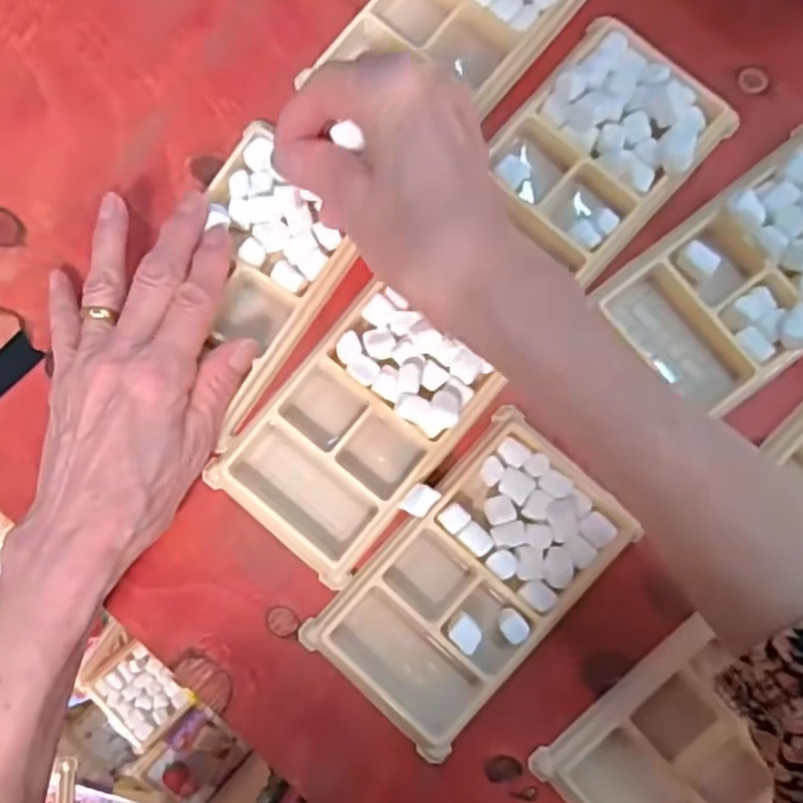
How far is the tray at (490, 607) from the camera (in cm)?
31.2
